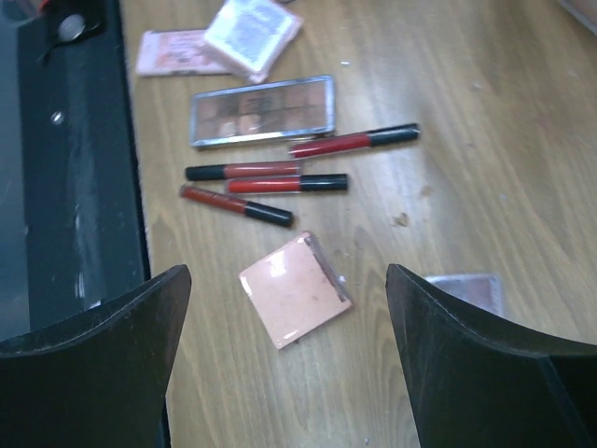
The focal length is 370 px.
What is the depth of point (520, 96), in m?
0.276
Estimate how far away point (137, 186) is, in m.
0.344
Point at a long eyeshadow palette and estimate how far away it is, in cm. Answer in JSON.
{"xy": [286, 109], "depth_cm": 31.1}
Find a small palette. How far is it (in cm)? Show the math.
Location: (293, 287)
Edges: (257, 311), (331, 268)
Apparent span = √((331 − 257)² + (311 − 268)²) = 86 px
True span ≈ 6.6 cm
Distance from the camera = focal length × true span ÷ apparent span = 370 × 6.6 ÷ 86 = 28.4 cm
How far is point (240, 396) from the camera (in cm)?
28.4
